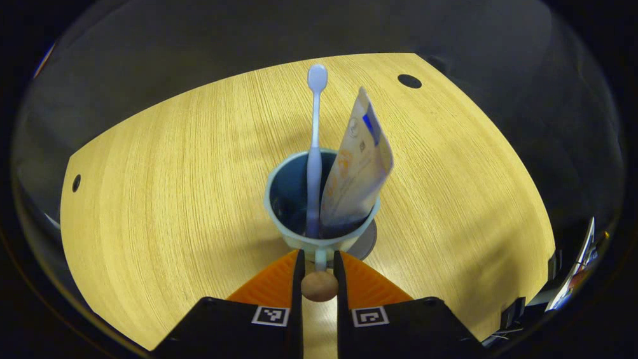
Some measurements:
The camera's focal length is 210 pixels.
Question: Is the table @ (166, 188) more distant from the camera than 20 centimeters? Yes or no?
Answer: yes

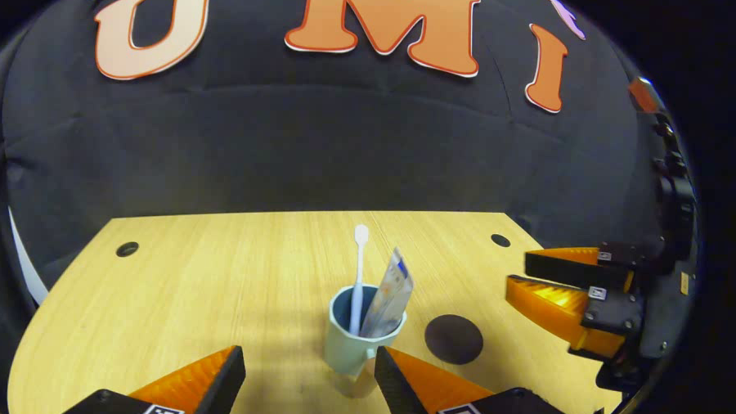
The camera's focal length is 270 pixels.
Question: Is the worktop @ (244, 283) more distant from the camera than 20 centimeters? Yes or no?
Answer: yes

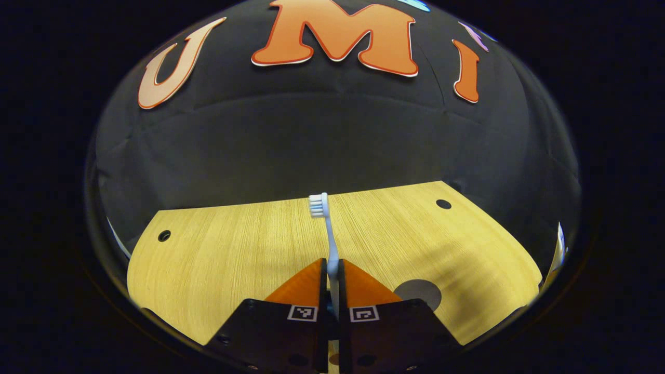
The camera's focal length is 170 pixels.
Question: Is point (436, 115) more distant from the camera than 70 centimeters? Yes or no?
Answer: no

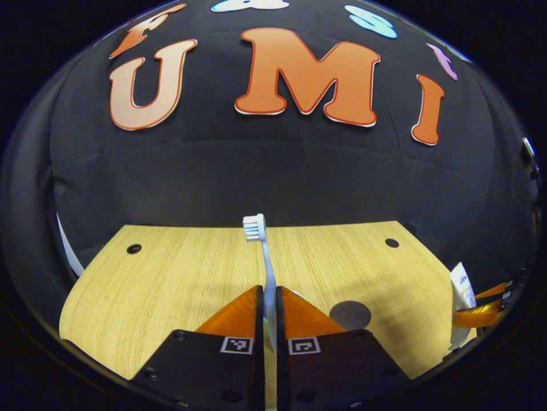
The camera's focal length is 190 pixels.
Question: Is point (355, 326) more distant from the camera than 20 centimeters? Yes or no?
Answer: yes

